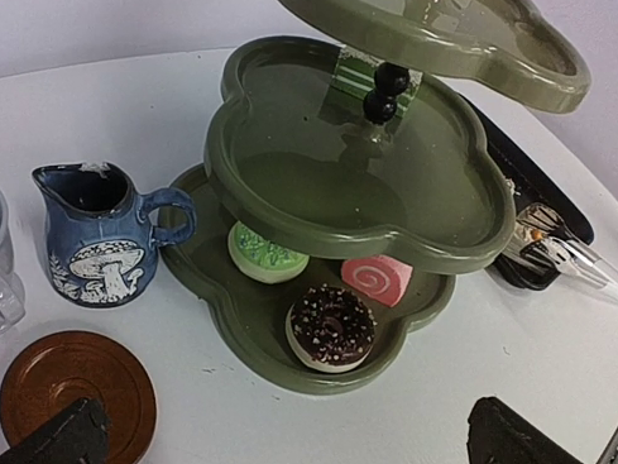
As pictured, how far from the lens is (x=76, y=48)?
47.8 centimetres

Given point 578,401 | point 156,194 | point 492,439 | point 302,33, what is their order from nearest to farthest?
point 492,439 → point 156,194 → point 578,401 → point 302,33

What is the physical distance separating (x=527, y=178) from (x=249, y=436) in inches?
21.49

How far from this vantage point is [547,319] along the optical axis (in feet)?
1.40

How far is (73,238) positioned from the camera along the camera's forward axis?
0.26 meters

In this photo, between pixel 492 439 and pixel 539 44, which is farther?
pixel 539 44

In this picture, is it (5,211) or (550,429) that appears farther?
(550,429)

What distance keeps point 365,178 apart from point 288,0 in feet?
0.42

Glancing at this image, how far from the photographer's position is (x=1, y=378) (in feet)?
0.77

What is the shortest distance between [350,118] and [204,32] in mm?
385

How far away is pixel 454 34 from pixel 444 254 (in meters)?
0.12

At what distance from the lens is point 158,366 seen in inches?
11.23

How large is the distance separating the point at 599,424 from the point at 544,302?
0.509ft

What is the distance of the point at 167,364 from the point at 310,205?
0.16 m

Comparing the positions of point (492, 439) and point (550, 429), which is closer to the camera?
point (492, 439)

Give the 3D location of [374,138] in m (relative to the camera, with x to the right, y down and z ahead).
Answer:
(0.047, -0.066, 0.299)

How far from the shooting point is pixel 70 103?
42.6cm

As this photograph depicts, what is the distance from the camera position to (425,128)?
0.33m

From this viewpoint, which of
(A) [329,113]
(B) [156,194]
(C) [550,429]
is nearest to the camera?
(B) [156,194]

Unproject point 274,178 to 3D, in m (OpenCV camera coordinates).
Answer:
(-0.020, -0.031, 0.249)

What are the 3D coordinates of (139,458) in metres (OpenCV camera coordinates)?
(-0.106, 0.147, 0.236)

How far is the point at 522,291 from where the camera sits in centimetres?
44.4

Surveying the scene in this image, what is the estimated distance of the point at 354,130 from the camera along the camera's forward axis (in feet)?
0.99
